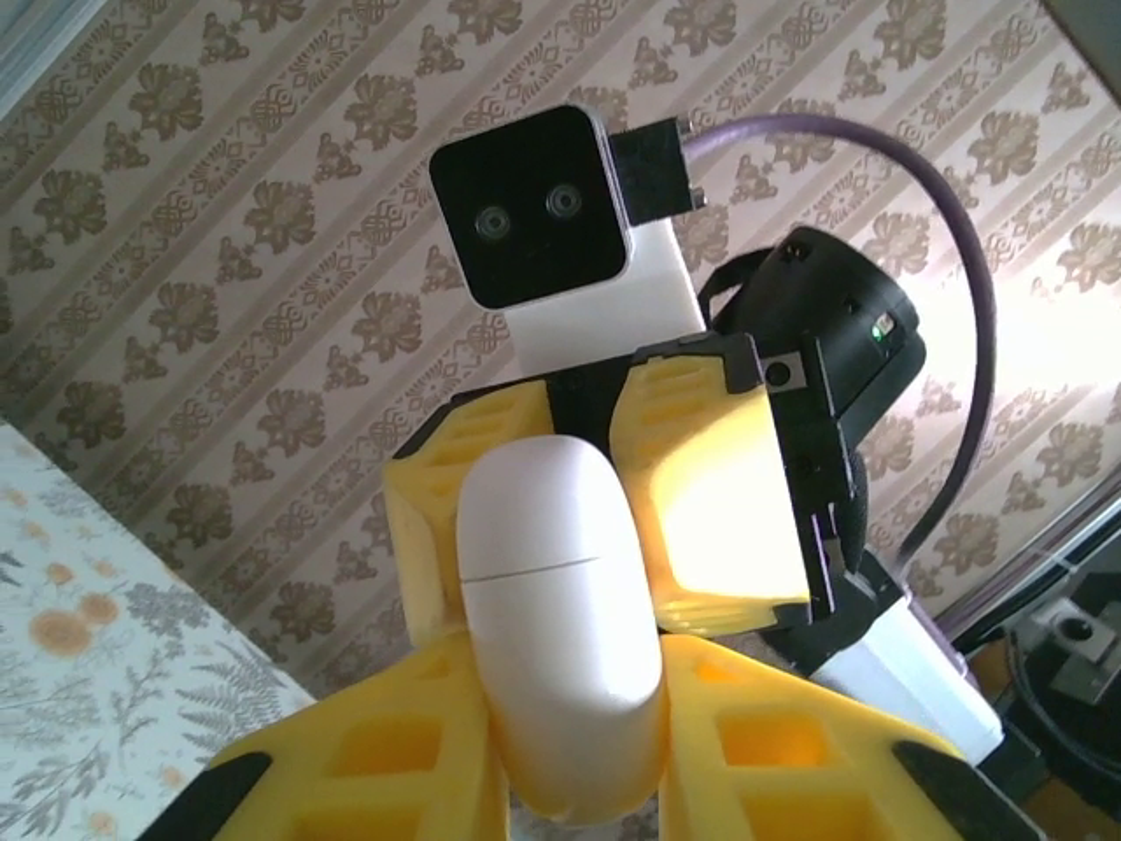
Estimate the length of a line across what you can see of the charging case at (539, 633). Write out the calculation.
Actual span: about 2.0 cm
Endpoints: (474, 648), (652, 610)
Span in pixels = sqrt((652 - 474)^2 + (648 - 610)^2) = 182 px
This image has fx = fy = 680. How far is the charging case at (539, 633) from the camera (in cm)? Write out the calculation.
Depth = focal length * actual span / span in pixels = 680 * 2.0 / 182 = 7.5 cm
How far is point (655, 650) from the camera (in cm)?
7.4
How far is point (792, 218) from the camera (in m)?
0.647
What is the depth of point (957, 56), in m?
0.624
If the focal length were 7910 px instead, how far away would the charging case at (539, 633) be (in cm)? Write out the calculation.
Depth = focal length * actual span / span in pixels = 7910 * 2.0 / 182 = 86.9 cm
